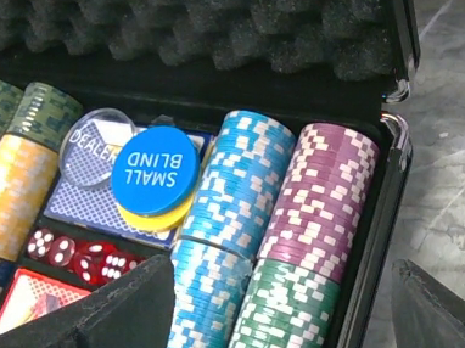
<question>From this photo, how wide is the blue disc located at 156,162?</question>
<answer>4.9 cm</answer>
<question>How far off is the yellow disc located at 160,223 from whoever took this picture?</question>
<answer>27.0 cm</answer>
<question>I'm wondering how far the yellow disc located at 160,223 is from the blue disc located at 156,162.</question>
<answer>3.2 cm</answer>
